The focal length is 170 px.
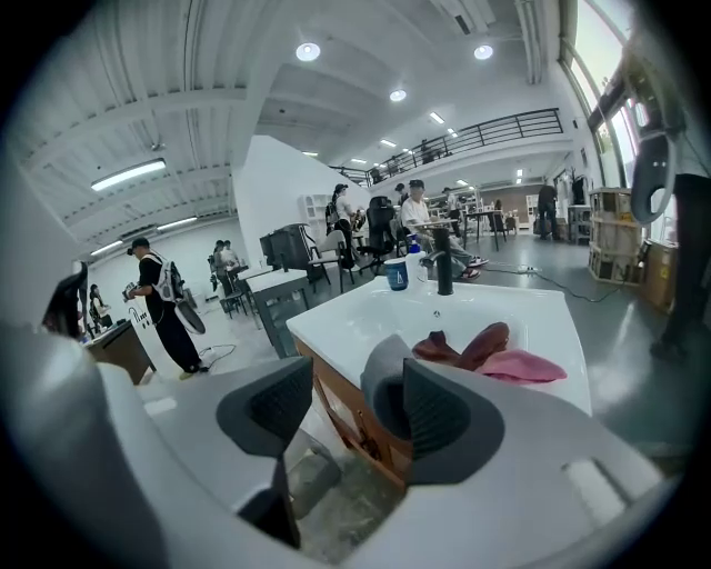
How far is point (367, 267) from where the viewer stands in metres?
2.889

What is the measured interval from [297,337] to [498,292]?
1.788 ft

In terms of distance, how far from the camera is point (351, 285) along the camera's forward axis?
236.1 cm

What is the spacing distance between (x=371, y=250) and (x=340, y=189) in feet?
4.455

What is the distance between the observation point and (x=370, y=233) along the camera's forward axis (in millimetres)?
2511

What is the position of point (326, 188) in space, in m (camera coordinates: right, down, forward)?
(-0.816, -2.503, 4.348)

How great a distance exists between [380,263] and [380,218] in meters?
0.761

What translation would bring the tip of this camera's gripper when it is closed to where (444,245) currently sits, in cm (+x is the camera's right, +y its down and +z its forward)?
(23.2, -13.5, 28.3)

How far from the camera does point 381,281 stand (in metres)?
0.656

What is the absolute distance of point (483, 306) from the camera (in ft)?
1.112

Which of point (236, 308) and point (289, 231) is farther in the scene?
point (236, 308)

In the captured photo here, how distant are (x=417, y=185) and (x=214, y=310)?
5.009 metres

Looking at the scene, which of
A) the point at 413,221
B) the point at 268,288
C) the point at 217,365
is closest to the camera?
the point at 268,288

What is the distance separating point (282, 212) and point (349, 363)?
4.071 metres

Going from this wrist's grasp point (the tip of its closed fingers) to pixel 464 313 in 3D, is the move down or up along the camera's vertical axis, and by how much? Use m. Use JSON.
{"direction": "down", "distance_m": 0.031}

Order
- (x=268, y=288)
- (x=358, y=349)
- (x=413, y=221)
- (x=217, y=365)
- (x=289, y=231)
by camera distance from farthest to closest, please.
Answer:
(x=289, y=231) → (x=413, y=221) → (x=217, y=365) → (x=268, y=288) → (x=358, y=349)

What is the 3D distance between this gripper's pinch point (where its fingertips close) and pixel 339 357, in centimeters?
21.3

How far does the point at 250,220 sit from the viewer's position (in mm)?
2603

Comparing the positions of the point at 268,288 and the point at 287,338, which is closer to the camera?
the point at 268,288

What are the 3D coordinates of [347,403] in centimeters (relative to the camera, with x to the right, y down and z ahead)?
(-1.7, 26.8, 30.8)

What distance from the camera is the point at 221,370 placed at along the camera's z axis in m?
1.321

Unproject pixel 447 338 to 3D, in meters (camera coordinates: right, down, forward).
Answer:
(0.216, 0.143, 0.355)

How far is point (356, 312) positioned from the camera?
464 millimetres

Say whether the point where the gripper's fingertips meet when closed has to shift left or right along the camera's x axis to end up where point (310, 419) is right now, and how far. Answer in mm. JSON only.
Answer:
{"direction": "left", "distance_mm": 266}

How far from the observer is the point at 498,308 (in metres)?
0.311

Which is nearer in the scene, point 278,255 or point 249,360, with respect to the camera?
point 249,360

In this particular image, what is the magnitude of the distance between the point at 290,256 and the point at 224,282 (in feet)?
7.107
